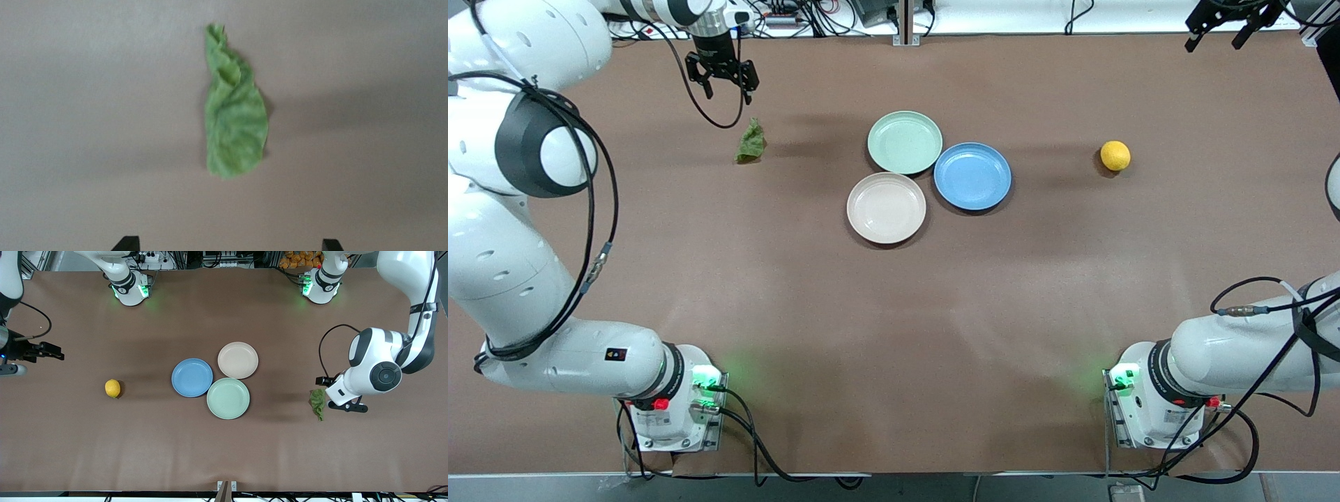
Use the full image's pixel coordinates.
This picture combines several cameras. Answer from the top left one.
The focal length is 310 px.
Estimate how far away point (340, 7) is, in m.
0.28
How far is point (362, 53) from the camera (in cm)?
29.6
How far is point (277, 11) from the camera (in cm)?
28.6
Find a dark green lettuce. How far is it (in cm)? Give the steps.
Pixel: (233, 120)
Endpoints: (206, 101), (264, 101)
Apparent size = 264 - 206 = 58 px
True size ≈ 5.7 cm
Depth = focal length · true size / apparent size = 310 · 5.7 / 58 = 30.5 cm
